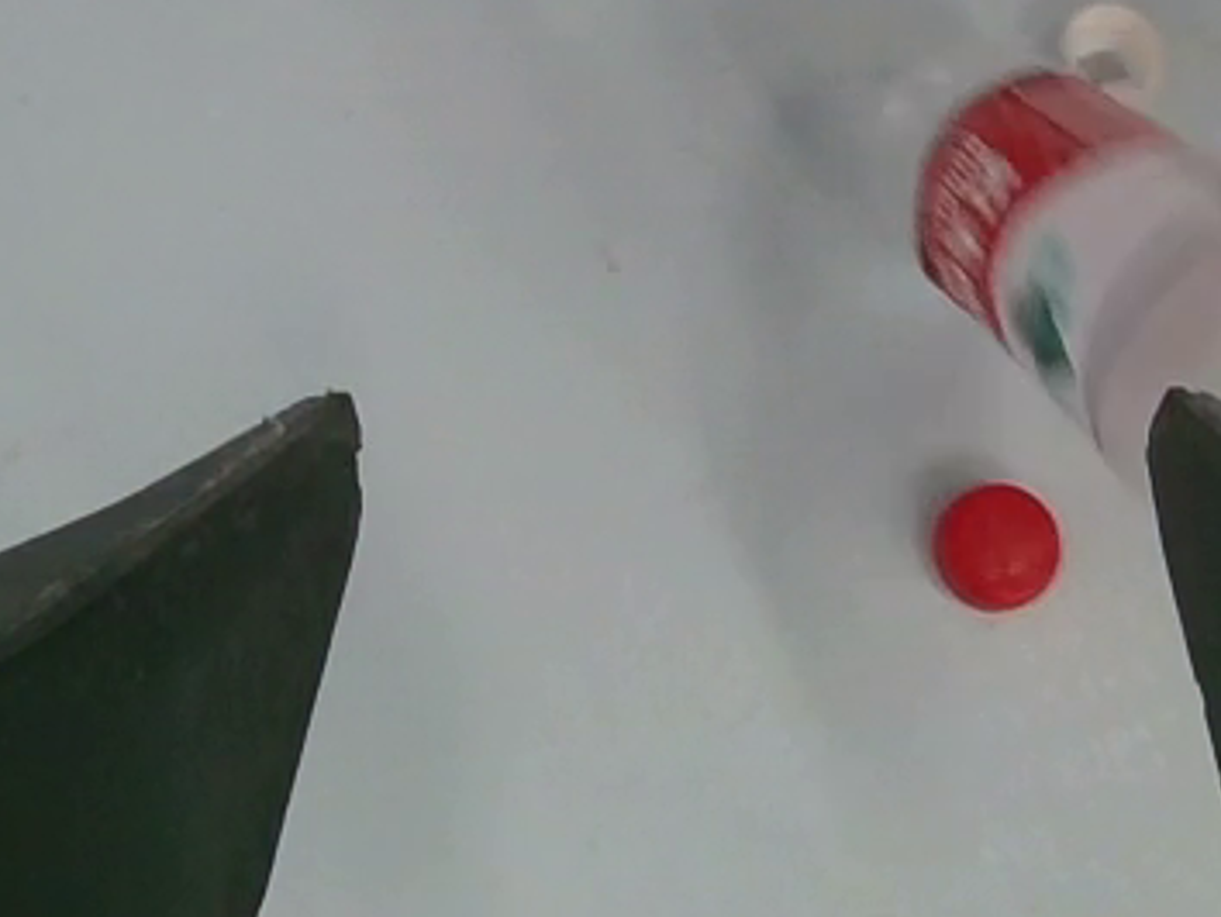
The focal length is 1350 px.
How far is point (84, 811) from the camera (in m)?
0.09
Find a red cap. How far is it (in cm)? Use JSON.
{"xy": [998, 542], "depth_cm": 34.4}
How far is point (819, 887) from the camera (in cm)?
32.1
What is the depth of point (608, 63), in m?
0.38
